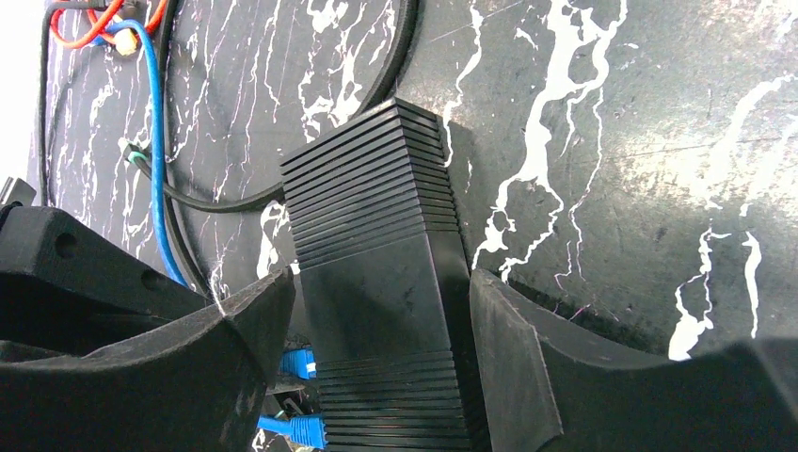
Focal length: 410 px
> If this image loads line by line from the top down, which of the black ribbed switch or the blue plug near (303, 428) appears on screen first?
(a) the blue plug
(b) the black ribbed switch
b
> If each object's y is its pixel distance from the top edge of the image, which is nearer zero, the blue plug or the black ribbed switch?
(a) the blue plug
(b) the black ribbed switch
b
